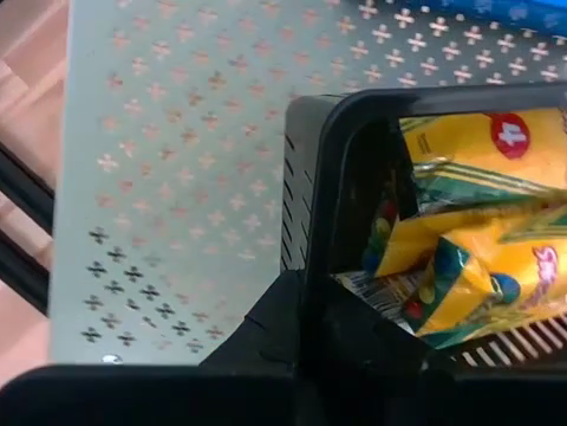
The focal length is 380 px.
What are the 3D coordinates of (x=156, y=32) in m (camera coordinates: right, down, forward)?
(-0.050, -0.071, 0.148)

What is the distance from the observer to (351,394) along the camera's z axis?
0.216 ft

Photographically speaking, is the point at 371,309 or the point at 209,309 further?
the point at 209,309

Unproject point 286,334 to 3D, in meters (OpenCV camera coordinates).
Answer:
(0.000, 0.021, 0.068)

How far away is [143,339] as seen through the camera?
176 mm

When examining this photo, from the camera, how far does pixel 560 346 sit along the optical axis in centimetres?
15.1

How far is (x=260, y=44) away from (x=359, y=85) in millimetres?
45

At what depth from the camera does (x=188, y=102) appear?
0.156 metres

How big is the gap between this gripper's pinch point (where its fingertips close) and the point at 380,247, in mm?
24

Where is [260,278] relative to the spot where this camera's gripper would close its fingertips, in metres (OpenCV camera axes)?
(-0.016, 0.010, 0.067)

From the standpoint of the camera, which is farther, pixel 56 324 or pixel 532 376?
pixel 56 324

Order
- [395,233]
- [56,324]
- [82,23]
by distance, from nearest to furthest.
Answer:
[395,233], [82,23], [56,324]

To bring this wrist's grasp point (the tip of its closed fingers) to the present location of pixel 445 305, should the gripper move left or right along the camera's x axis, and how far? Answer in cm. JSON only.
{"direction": "right", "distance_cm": 3.8}

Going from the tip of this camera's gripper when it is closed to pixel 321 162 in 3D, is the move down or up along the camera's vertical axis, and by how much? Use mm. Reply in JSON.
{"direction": "up", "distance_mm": 30}

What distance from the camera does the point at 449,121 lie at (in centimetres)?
10.3

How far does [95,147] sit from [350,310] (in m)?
0.128

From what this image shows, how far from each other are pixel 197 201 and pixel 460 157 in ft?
0.346

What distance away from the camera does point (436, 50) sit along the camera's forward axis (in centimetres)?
16.4

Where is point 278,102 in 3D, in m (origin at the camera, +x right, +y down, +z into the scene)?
(-0.002, -0.046, 0.161)

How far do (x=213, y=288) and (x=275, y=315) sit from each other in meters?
0.105

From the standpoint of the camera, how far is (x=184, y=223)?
0.167 m

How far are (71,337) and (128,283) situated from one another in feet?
0.126

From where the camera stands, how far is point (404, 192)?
0.342 ft

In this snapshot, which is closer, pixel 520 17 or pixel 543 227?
pixel 543 227

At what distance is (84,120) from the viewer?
15.2cm

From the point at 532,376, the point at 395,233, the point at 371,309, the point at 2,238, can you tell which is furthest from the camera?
the point at 2,238

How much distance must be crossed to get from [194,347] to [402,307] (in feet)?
0.357
